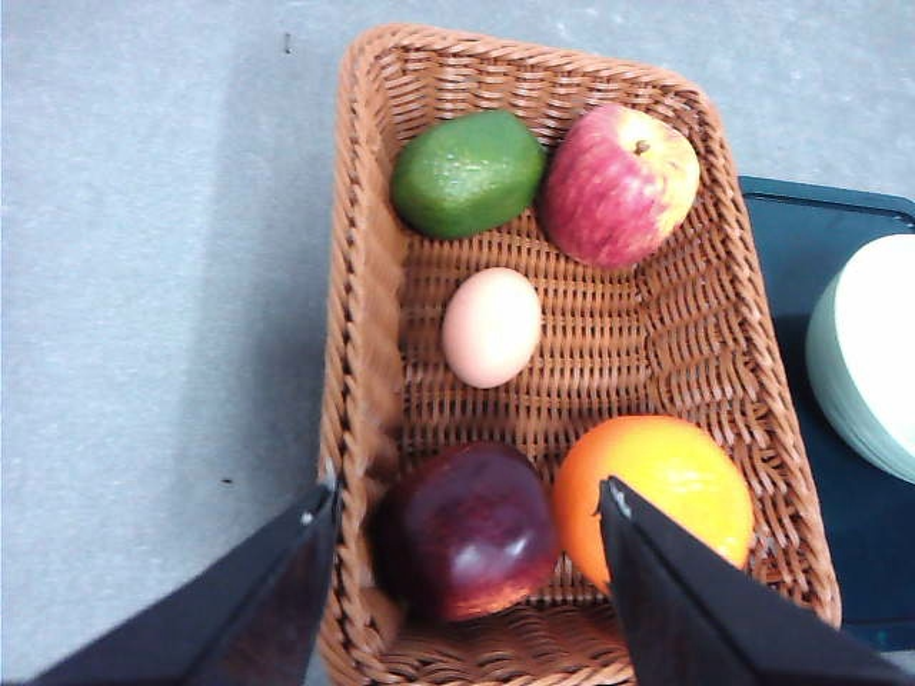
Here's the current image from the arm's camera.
Grasp planning: width of the pale egg near (489, 326)? Reply in plain English.

For the pale egg near (489, 326), the width is 44 mm.

Which one is deeper in the image, the pale egg near (489, 326) or the brown woven wicker basket near (359, 359)? Reply in plain English.

Between the brown woven wicker basket near (359, 359) and the pale egg near (489, 326), the greater distance from the camera belongs to the pale egg.

